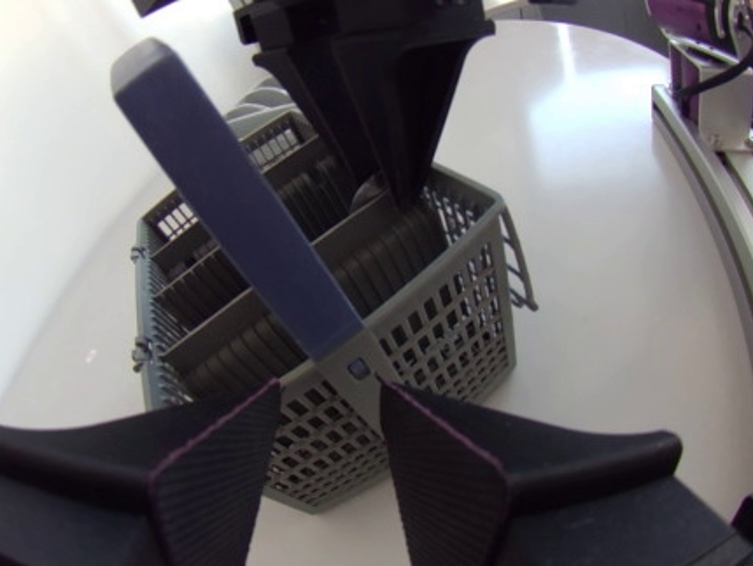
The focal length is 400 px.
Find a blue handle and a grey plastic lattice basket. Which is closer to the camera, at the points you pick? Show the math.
Blue handle: at (179, 125), depth ≈ 7.6 cm
Grey plastic lattice basket: at (417, 283), depth ≈ 13.0 cm
Depths: 7.6 < 13.0
Closer: blue handle
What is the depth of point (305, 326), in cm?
11.0
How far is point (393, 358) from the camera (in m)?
0.137
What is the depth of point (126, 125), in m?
0.751
